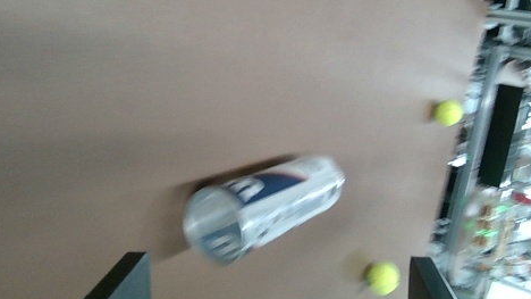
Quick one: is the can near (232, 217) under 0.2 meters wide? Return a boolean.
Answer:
True
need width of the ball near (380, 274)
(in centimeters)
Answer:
About 8 centimeters
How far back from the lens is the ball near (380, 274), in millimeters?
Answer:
About 973 millimeters
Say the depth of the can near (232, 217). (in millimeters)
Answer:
About 419 millimeters
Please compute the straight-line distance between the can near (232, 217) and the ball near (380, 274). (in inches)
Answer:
About 26 inches
